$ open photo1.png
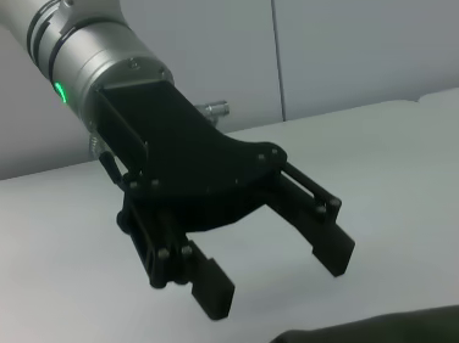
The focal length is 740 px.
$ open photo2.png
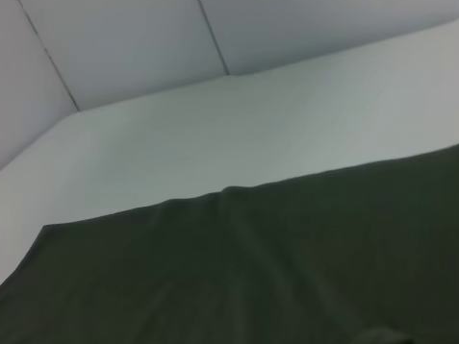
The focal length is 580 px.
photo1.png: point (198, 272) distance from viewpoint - 14.3 in
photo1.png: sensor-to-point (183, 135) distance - 16.2 in
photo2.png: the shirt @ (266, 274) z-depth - 19.2 in
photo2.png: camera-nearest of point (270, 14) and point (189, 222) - Point (189, 222)
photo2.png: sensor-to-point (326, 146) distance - 25.6 in
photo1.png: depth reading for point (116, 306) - 22.2 in
